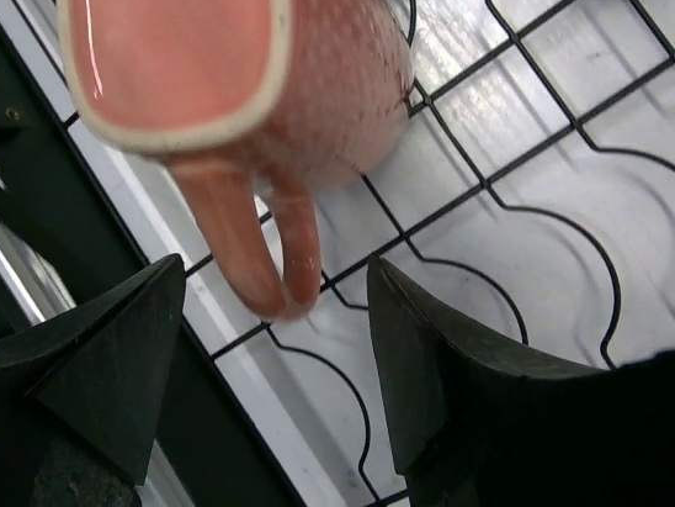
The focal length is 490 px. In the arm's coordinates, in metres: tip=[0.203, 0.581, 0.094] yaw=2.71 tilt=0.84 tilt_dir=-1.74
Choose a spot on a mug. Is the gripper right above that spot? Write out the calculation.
Mug: pixel (235, 53)
Where the gripper would land: (273, 268)
Error right in the picture ≈ 0.012 m, after correcting for the viewing angle (in raw pixels, the point is left of the landing spot)
Error up in the picture ≈ 0.051 m
Picture right, in the arm's axes = (cos(yaw), sin(yaw)) = (cos(2.71), sin(2.71)) = (-0.908, 0.418)
Picture up, in the arm's axes = (-sin(yaw), cos(yaw)) = (-0.418, -0.908)
Move = error right · picture right + error up · picture up = 0.012 · (-0.908, 0.418) + 0.051 · (-0.418, -0.908) = (-0.032, -0.041) m
New position = tip + move = (0.203, 0.581) + (-0.032, -0.041) = (0.171, 0.540) m
Distance to move = √((-0.032)² + (-0.041)²) = 0.052 m
Lined up (within 0.02 m)? 0.052 ≥ 0.02, so no
